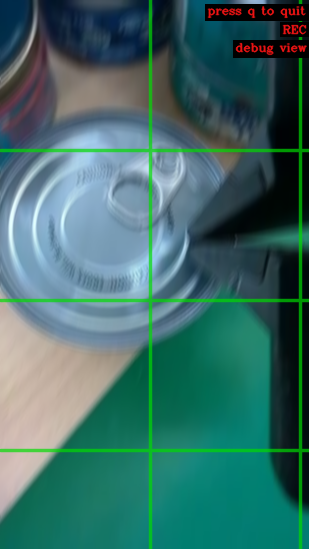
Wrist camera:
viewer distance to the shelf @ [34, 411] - 12.5 centimeters.
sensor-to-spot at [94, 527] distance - 15.8 centimeters.
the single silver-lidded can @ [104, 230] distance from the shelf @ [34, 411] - 7.7 centimeters.
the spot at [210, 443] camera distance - 16.8 centimeters.
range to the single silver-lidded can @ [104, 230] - 10.6 centimeters.
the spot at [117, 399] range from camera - 17.0 centimeters.
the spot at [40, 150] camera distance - 11.0 centimeters.
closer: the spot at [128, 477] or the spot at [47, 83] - The spot at [47, 83].
